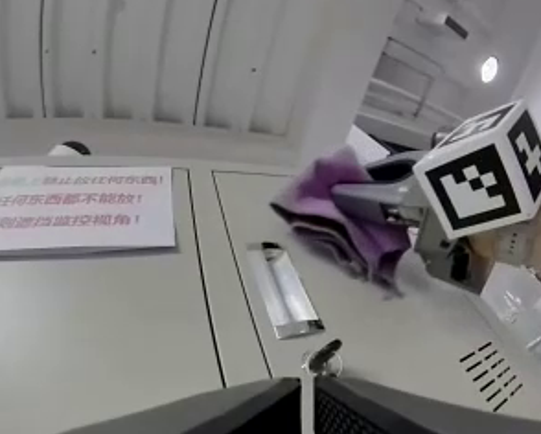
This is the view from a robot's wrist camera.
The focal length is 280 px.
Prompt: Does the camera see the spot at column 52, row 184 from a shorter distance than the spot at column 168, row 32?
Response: Yes.

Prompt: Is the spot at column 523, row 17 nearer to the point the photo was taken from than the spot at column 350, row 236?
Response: No.

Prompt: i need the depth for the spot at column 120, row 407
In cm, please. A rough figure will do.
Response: 14 centimetres or so.

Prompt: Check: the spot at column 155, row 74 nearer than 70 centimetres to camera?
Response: No.

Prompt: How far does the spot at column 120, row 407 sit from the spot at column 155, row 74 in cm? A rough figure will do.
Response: Best guess: 141 centimetres.

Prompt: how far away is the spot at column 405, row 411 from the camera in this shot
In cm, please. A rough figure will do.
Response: Roughly 7 centimetres from the viewpoint.

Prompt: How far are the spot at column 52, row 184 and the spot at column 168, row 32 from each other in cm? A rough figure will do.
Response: It comes to 117 centimetres.

